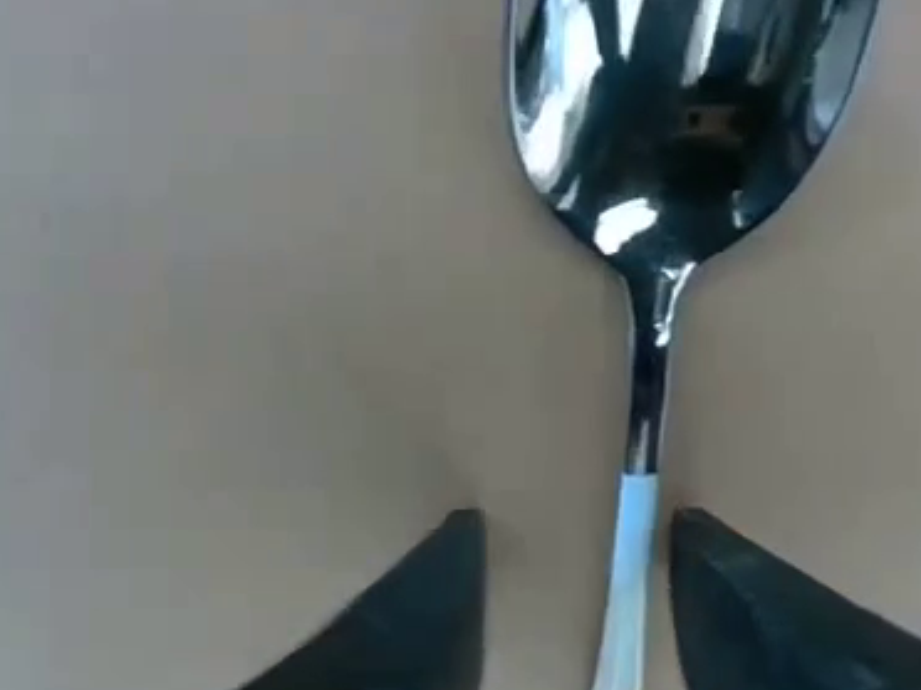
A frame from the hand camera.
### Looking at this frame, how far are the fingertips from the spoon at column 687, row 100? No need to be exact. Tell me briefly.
Estimated at 6 centimeters.

